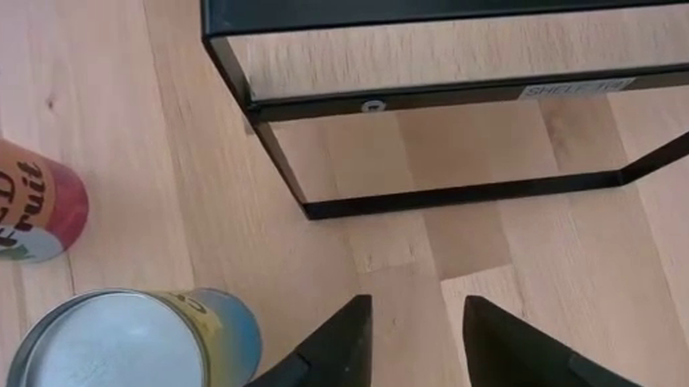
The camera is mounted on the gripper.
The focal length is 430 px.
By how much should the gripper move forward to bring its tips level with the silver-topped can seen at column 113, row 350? 32 millimeters
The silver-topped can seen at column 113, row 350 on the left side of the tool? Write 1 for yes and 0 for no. 1
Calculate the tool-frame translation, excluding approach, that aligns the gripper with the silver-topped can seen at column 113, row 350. 107 millimeters to the left; 35 millimeters down
